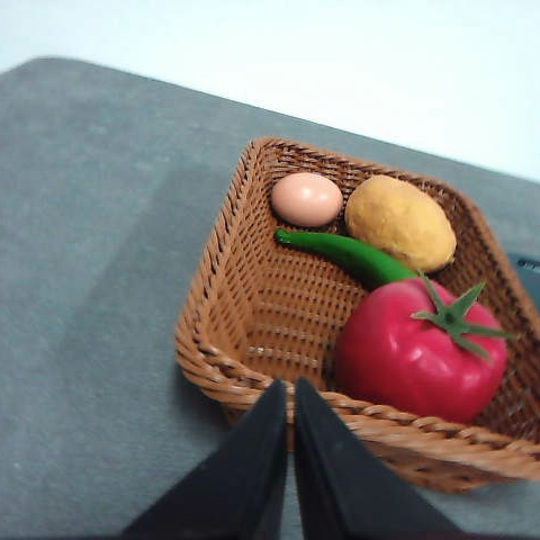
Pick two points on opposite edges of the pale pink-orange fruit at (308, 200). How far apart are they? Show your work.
Actual size ≈ 5.7 cm
Opposite edges: (271, 200), (342, 200)
Size in the image = 342 − 271 = 71 px
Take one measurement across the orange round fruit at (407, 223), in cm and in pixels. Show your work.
Actual size ≈ 9.0 cm
Opposite edges: (351, 193), (455, 250)
Size in the image = √((455 − 351)² + (250 − 193)²) = 119 px
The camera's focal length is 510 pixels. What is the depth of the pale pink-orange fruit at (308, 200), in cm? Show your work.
Distance from the camera = focal length × actual size ÷ size in the image = 510 × 5.7 ÷ 71 = 40.9 cm
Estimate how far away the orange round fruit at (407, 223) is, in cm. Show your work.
Distance from the camera = focal length × actual size ÷ size in the image = 510 × 9.0 ÷ 119 = 38.6 cm
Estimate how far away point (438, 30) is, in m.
0.642
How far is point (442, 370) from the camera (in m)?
0.222
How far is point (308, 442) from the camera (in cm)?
9.3
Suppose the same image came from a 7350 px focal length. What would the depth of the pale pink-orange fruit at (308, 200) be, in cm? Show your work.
Distance from the camera = focal length × actual size ÷ size in the image = 7350 × 5.7 ÷ 71 = 590.1 cm
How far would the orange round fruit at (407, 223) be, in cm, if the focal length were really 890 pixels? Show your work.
Distance from the camera = focal length × actual size ÷ size in the image = 890 × 9.0 ÷ 119 = 67.3 cm
